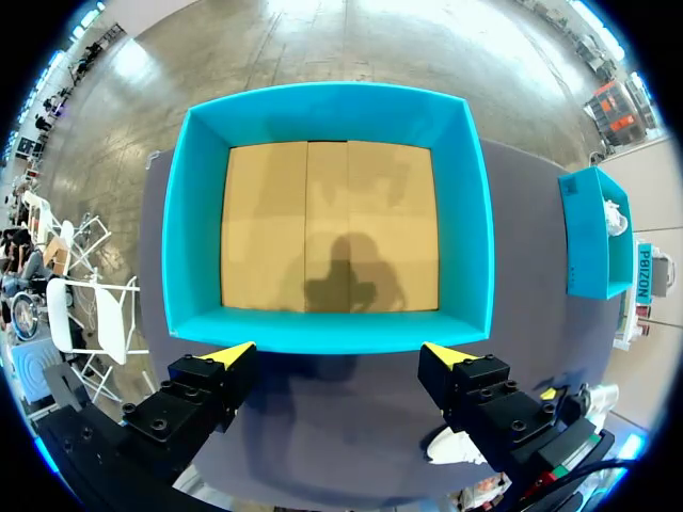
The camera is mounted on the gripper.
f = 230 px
- between the surface at [175, 175] and the surface at [377, 237] which is further from camera
- the surface at [377, 237]
- between the surface at [495, 160] and the surface at [459, 172] which is further from camera
- the surface at [495, 160]
- How much distance separates the camera from the surface at [284, 138]? Give it in inches.
- 12.8 inches
- Say the depth of the surface at [394, 436]. Give it in inches.
- 13.5 inches
- What depth does the camera see the surface at [421, 298] at? Give it in inches.
- 13.3 inches
- Now find how far the surface at [459, 172] is from the surface at [421, 298]. Give it in inches.
- 7.8 inches
